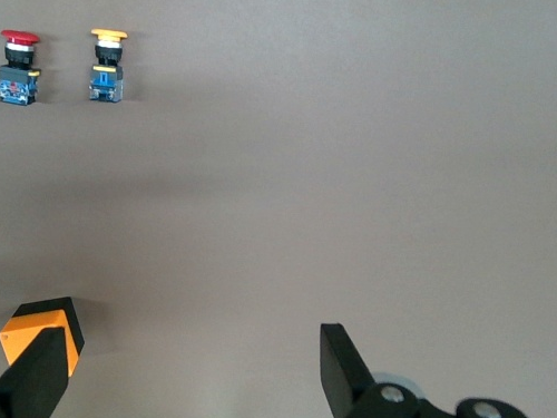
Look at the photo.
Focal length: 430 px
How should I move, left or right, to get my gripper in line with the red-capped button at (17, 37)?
left

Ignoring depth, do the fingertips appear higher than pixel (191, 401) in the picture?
yes

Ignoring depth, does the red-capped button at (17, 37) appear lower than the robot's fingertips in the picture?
no

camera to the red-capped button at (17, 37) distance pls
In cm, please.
~45.6 centimeters

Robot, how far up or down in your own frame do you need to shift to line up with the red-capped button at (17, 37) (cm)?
17.2 centimeters up

